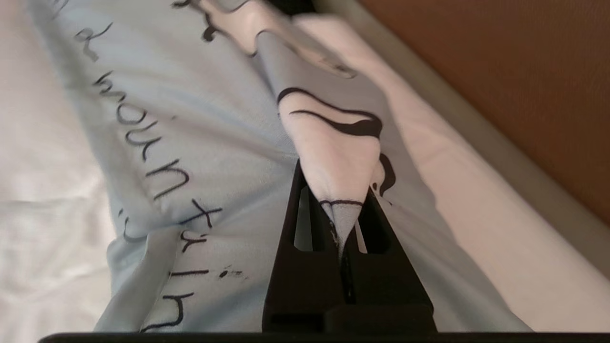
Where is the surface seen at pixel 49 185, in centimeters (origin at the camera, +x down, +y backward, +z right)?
(1.9, -44.1, -37.3)

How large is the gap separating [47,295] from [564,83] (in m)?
0.681

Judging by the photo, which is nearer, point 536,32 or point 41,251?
point 536,32

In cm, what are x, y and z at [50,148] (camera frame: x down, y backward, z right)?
(-3.4, -43.0, -36.3)

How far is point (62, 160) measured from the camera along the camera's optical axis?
44.0cm

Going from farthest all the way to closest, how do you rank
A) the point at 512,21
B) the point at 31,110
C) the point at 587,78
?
the point at 31,110 → the point at 512,21 → the point at 587,78

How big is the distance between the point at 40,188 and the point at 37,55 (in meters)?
0.197

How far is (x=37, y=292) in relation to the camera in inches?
15.05

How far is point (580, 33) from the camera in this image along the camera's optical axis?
0.326 m

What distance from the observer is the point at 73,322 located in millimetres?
368

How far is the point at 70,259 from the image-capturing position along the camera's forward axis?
409 millimetres

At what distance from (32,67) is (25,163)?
140 mm

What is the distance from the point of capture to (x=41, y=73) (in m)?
0.443

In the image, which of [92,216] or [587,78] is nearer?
[587,78]

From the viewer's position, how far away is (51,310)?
1.221ft

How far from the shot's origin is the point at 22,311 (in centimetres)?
36.8

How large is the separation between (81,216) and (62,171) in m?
0.071

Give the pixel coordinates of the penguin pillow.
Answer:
[200,143]
